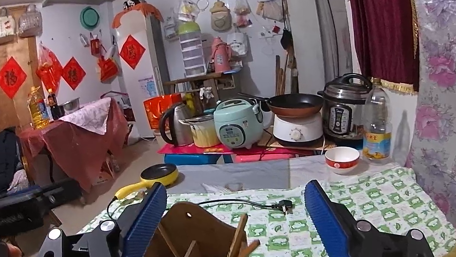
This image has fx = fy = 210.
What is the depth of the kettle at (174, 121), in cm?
116.3
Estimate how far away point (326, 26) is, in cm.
183.3
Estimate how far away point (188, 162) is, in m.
1.011
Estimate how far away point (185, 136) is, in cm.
108.5
